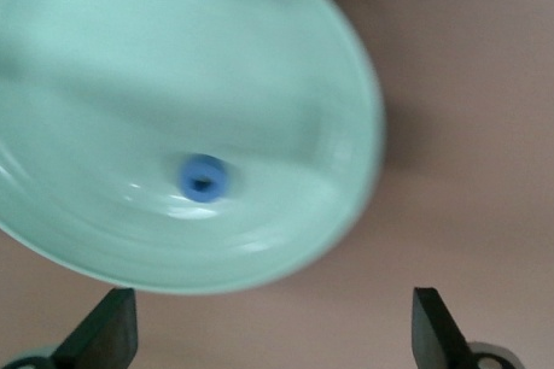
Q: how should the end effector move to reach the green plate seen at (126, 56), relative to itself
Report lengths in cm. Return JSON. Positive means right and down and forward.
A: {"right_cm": -7.0, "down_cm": -8.7, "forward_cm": 5.2}
